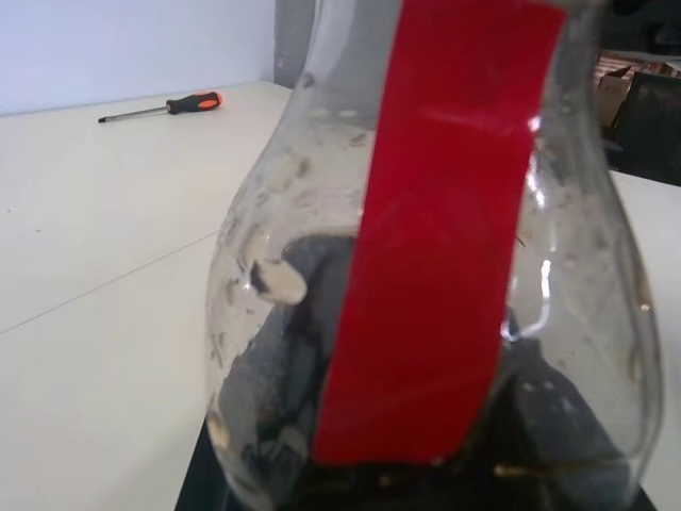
The red label strip at (436, 256) and the point at (459, 81): distance? (in cm)

3.1 cm

What's the depth of the red label strip at (436, 256) in this frame? (in cm)

6.9 cm

camera to the point at (459, 81) distance pls
(in cm)

7.3 cm

I need to know if the point at (419, 99) is closer than 5 cm to the camera.

no

is the camera less than 18 cm away from the point at (452, 37)

yes

Using depth, how far is the point at (419, 99) from the point at (397, 251)? (in cm)

2.8 cm

Along the viewing direction, how far away is the point at (393, 209)? (in cm)

7.1 cm

